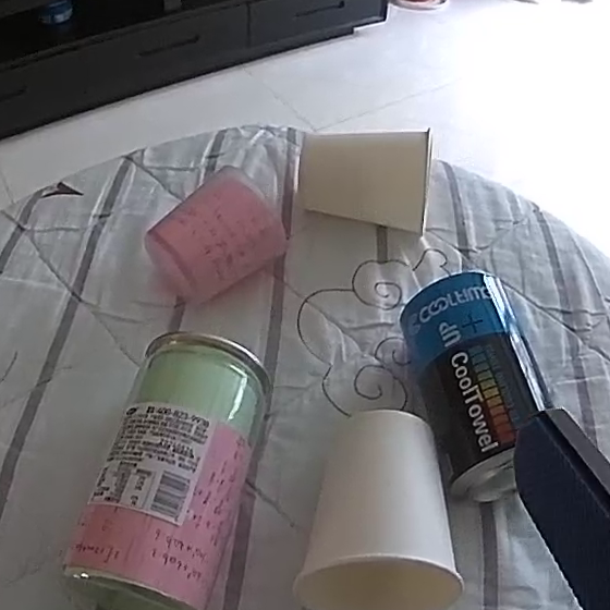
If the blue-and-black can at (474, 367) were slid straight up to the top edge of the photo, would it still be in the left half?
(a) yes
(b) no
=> b
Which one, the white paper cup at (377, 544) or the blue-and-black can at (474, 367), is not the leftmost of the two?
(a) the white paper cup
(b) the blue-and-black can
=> b
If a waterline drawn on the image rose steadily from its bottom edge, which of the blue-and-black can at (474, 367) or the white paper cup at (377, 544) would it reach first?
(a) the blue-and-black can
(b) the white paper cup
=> b
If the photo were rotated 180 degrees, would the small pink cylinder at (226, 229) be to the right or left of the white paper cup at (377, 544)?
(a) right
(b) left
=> a
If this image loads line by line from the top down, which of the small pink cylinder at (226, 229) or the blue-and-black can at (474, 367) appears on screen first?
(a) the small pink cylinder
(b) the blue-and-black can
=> a
